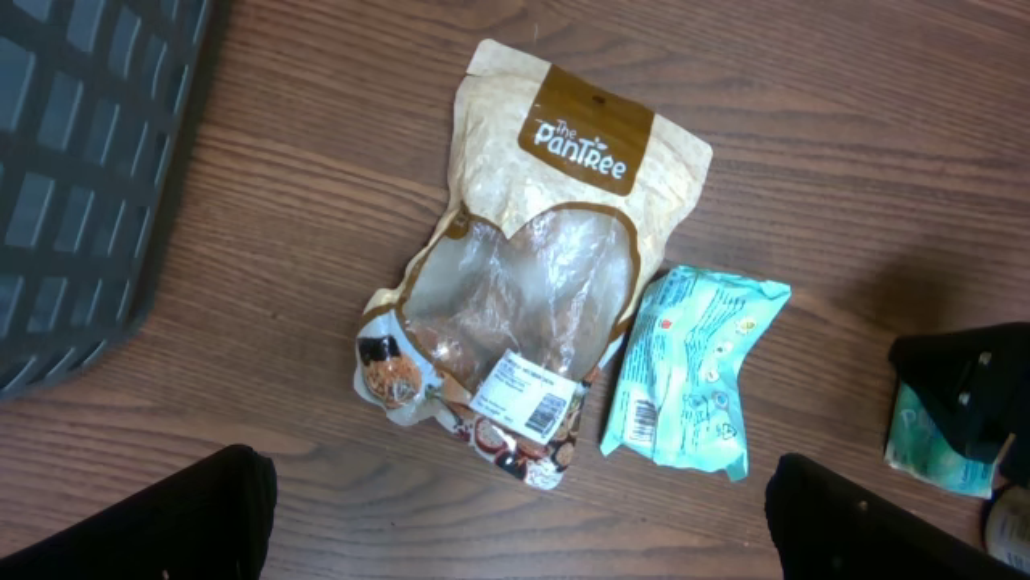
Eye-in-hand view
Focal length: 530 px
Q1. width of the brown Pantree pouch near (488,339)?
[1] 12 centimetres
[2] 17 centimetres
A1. [1]

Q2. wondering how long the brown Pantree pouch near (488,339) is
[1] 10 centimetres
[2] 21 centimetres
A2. [2]

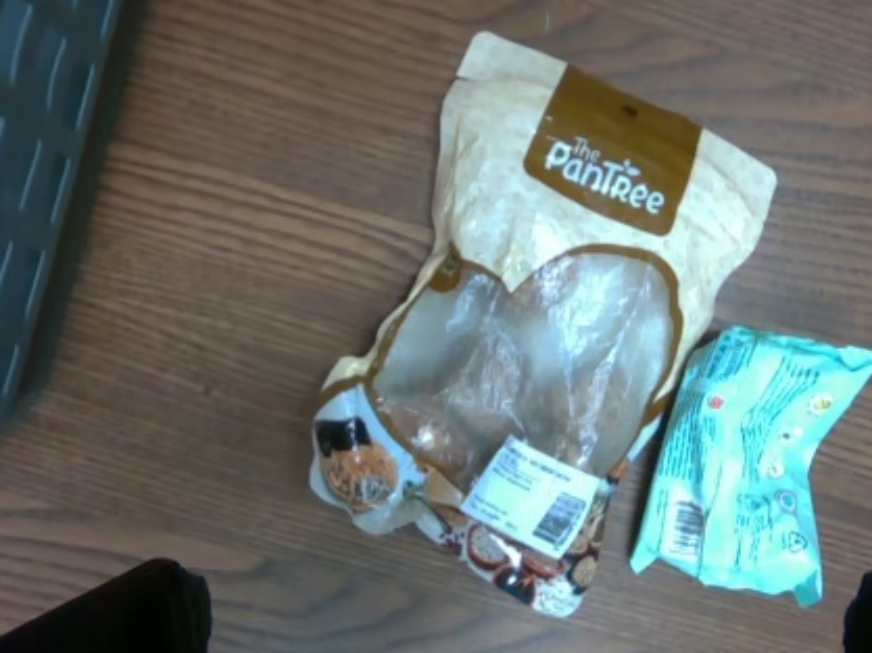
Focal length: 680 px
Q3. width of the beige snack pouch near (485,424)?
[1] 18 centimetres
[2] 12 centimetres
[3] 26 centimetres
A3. [2]

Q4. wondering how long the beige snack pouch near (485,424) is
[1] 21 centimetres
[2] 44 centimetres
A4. [1]

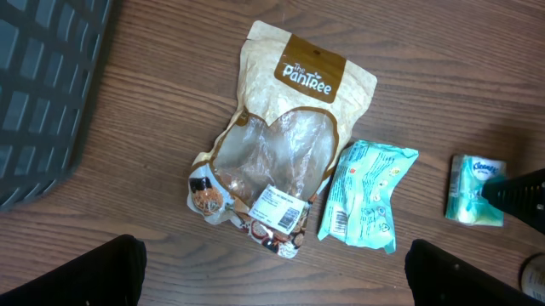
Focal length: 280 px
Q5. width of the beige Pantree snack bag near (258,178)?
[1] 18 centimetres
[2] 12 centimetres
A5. [2]

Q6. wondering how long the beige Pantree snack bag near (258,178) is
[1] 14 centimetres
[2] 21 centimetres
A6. [2]

